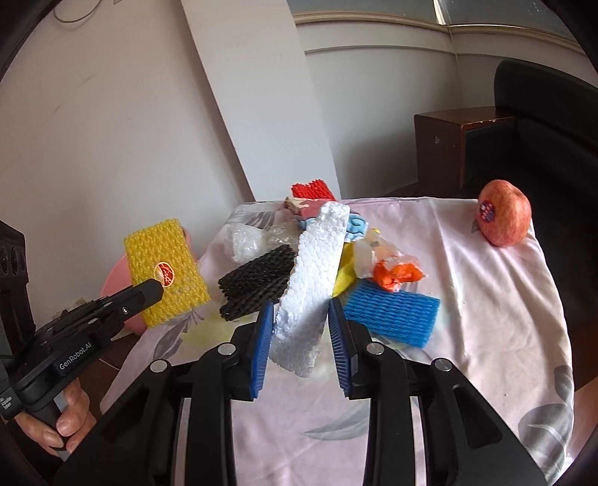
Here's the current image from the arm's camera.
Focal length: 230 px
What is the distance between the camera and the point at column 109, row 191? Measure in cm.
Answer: Approximately 58.2 cm.
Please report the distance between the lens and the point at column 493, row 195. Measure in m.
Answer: I'd say 0.194 m.
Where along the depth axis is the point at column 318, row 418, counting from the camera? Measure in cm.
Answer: It's about 14.8 cm away.
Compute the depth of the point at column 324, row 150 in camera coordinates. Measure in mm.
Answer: 663 mm from the camera.
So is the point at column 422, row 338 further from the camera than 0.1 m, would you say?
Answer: Yes
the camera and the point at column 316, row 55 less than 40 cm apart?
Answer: No
